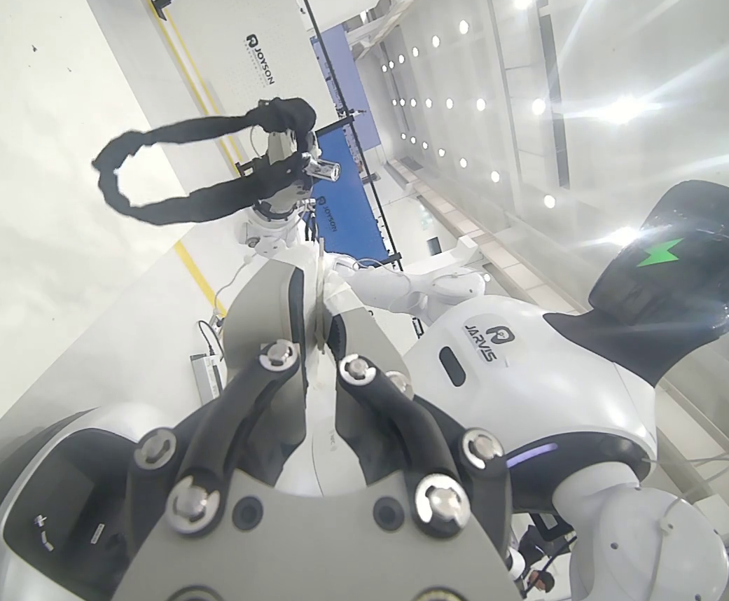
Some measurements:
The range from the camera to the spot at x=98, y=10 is 1.574 meters.
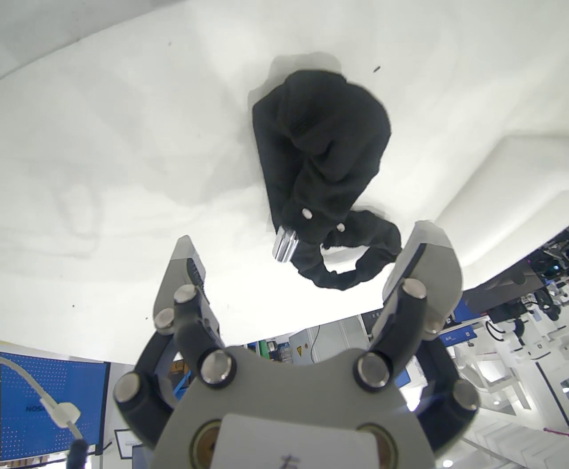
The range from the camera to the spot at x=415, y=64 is 0.096 meters.
